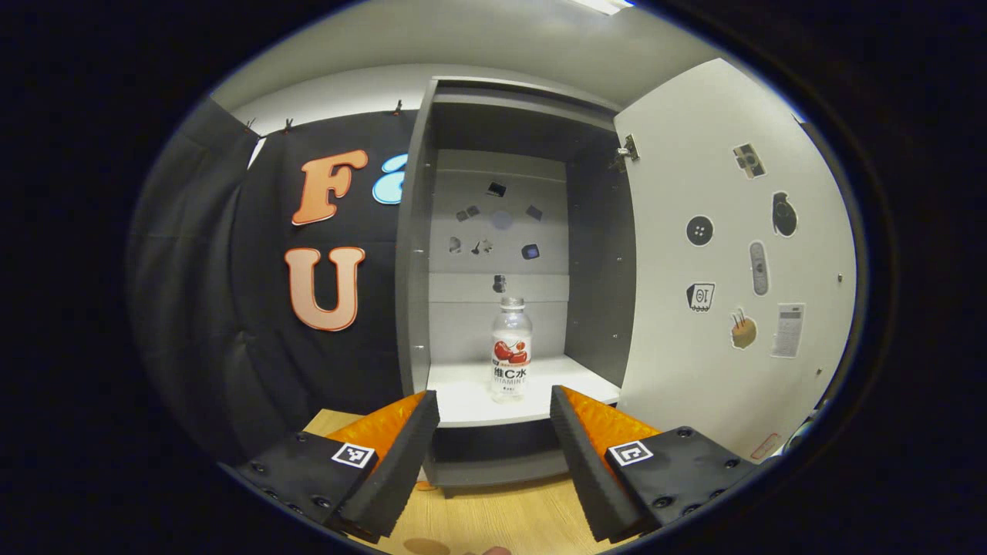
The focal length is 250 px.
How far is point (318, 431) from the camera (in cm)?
53.5
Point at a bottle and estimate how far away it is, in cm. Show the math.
Location: (512, 322)
Endpoints: (492, 349), (531, 350)
Size in pixels = √((531 − 492)² + (350 − 349)²) = 39 px
Real size ≈ 6.2 cm
Distance = focal length × real size ÷ size in pixels = 250 × 6.2 ÷ 39 = 39.7 cm
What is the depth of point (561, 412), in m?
0.117
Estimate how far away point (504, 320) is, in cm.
37.2
